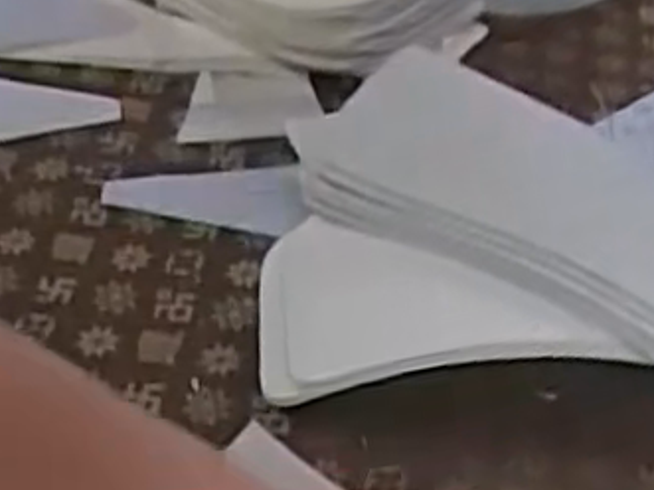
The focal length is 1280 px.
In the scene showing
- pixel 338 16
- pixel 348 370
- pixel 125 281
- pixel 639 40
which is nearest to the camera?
pixel 348 370

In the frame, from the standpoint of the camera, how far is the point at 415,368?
634 millimetres

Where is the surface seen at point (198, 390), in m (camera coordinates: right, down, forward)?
(-0.066, 0.075, 0.664)

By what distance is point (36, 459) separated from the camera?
39.0 cm

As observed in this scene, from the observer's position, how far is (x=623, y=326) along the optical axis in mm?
626

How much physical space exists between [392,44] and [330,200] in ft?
0.431

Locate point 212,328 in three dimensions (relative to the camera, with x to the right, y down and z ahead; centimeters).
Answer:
(-6.2, 4.6, 69.7)

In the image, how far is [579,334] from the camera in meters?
0.628

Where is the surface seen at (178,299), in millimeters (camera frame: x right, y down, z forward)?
(-82, 30, 715)

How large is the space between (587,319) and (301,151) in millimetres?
227

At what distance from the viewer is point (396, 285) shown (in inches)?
24.99

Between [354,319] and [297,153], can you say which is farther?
[297,153]

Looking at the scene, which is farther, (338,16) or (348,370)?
(338,16)

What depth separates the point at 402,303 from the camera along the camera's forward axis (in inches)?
24.74

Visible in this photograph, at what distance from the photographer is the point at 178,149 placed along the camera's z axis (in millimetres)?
796

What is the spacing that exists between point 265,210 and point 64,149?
133 mm

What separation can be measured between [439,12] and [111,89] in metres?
0.218

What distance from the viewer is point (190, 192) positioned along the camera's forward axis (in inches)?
30.66

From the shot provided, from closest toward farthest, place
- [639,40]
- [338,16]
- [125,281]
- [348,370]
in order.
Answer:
[348,370]
[125,281]
[338,16]
[639,40]

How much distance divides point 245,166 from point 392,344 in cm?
21.6

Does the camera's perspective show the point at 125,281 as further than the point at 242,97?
No

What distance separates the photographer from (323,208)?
704 millimetres
